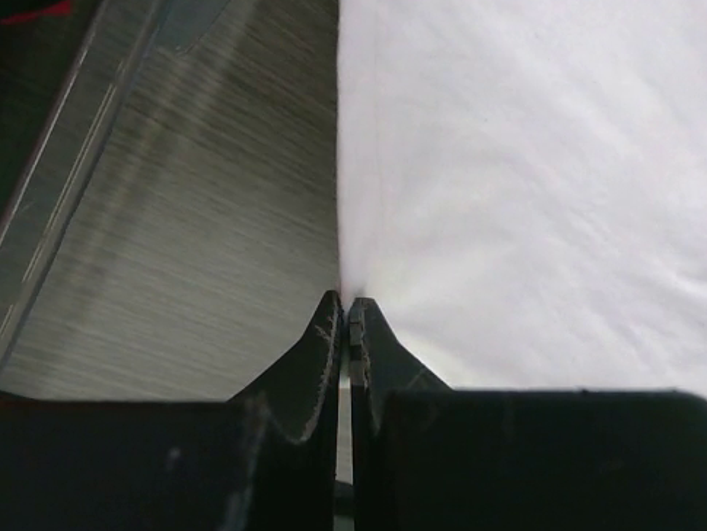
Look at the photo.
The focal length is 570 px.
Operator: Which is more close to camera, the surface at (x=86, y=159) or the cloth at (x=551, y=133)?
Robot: The surface at (x=86, y=159) is nearer the lens.
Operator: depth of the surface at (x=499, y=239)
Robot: Close to 11.1 in.
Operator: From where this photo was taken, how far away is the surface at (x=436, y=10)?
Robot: The depth is 9.8 in.
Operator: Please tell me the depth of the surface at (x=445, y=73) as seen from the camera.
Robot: Somewhere near 10.1 in.
